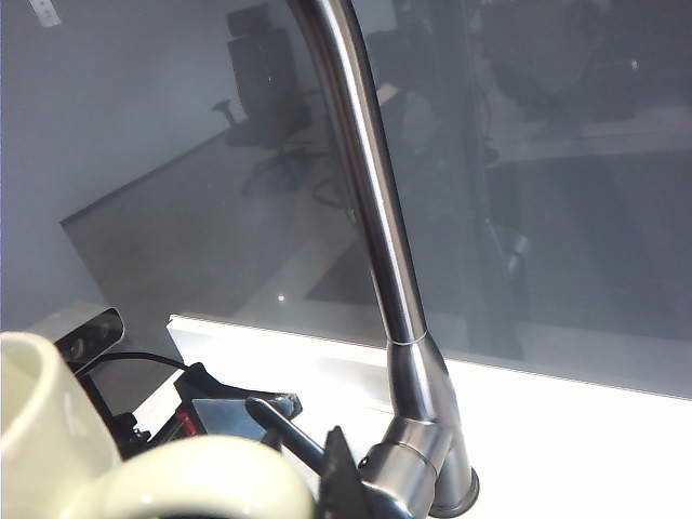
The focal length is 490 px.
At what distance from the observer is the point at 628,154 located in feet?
0.805

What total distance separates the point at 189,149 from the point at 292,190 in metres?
0.089

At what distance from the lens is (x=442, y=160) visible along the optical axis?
290 mm

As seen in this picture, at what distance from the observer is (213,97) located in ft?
1.109

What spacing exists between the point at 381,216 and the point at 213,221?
8.08 inches

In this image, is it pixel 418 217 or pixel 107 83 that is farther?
pixel 107 83

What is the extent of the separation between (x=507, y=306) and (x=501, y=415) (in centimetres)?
8.7

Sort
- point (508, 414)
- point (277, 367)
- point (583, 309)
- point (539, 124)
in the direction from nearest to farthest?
point (539, 124), point (583, 309), point (508, 414), point (277, 367)

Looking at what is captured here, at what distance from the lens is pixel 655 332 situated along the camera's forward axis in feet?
0.949

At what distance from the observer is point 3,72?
0.414 metres

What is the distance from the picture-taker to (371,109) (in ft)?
0.735

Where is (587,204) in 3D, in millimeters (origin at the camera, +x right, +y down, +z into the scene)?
(127, -29, 267)

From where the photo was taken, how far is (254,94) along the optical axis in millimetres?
322

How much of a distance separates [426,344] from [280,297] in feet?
0.566

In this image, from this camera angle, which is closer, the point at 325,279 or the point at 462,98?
the point at 462,98

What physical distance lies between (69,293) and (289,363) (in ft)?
1.015

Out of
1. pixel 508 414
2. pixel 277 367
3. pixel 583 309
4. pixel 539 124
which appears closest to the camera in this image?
pixel 539 124

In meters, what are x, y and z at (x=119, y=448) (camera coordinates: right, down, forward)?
(-0.139, 0.113, 0.295)

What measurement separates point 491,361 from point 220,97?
26.7 centimetres

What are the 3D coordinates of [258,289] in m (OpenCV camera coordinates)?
(-0.082, 0.027, 0.430)

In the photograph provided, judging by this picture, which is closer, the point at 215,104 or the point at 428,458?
the point at 428,458

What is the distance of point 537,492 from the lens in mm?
333

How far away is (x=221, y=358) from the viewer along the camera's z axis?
504mm
